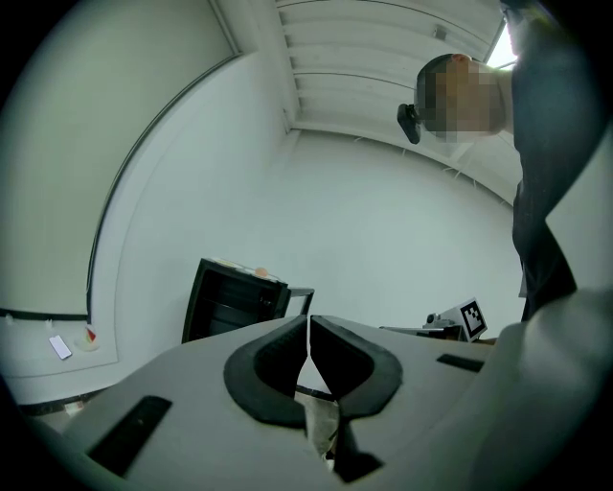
Say how far the spot at pixel (x=284, y=279) is from the spot at pixel (x=284, y=111). I need it in metres. Round it.
1.8
Depth of the spot at pixel (x=255, y=264) from the viewer (metres)? Round it.
1.3
How far away from the viewer does the spot at pixel (x=322, y=212) sit (metres)? Round it.
1.3
How far is the spot at pixel (x=367, y=218) to the spot at pixel (x=416, y=320) (metres)? Round it.
1.0
What is the true 3D distance from the spot at pixel (x=322, y=212) to the spot at pixel (x=258, y=215) (metres)? Round it.
0.6
How far away from the viewer does the spot at pixel (x=284, y=279) sit (metres)? Round it.
1.2
Let me know how far beyond the spot at pixel (x=416, y=320) the spot at pixel (x=284, y=111) sits along the viewing direction. I need it in metres. Round it.
0.3
